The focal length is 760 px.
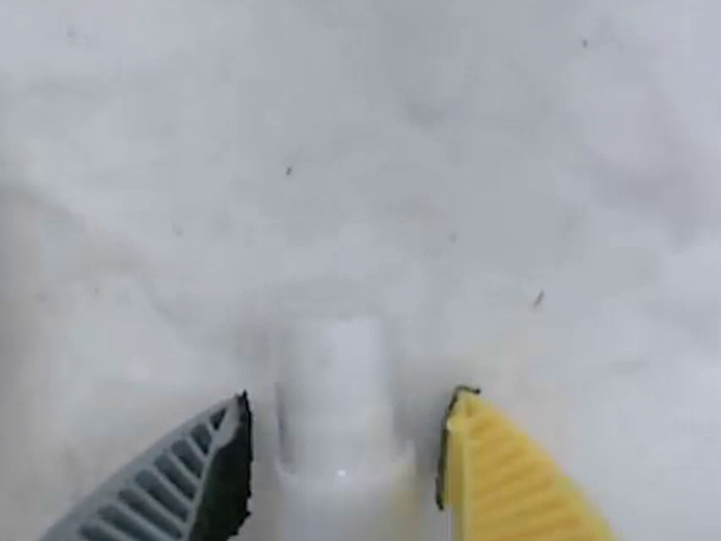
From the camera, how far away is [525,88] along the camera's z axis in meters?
0.121

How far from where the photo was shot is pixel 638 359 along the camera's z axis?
131 millimetres

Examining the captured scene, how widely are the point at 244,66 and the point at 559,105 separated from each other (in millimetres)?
49

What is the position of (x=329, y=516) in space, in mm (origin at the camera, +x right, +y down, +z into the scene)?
(-5, 40, 123)

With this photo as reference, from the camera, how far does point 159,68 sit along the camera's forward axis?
0.401 feet

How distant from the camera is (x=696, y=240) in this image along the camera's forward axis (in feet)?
0.412

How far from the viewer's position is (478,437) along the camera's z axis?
116 mm

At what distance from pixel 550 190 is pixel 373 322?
0.117ft

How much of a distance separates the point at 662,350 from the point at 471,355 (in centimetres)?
3.1

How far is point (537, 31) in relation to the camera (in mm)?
119

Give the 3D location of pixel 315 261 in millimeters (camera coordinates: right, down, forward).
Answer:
(-8, -2, 129)

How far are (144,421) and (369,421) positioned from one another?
0.139 ft

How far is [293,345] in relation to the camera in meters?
0.129

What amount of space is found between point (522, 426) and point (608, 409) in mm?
15

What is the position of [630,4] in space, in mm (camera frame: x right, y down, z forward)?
(40, -39, 118)

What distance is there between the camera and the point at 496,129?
12.3 centimetres

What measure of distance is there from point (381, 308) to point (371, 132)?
29 mm

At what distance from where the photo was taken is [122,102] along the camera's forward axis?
123 millimetres
